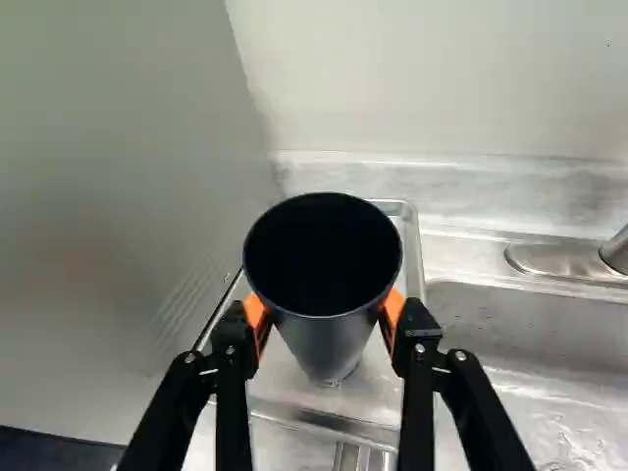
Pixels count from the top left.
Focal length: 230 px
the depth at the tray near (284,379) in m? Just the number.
0.242

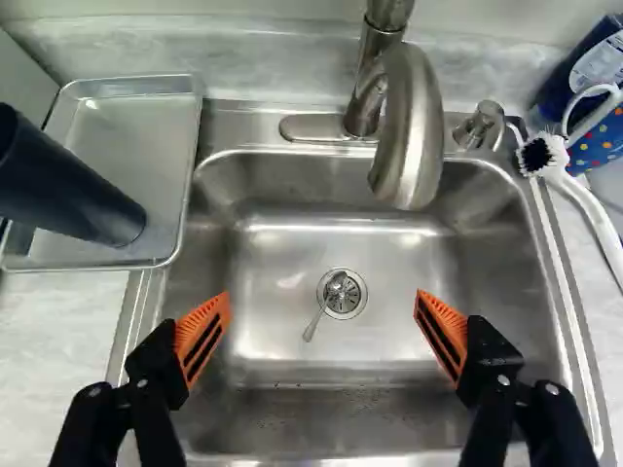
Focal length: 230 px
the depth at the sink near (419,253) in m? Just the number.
0.560

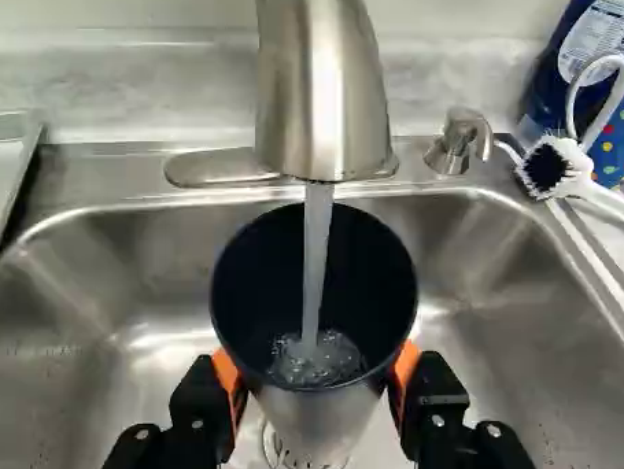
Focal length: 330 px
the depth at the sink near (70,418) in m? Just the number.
0.326

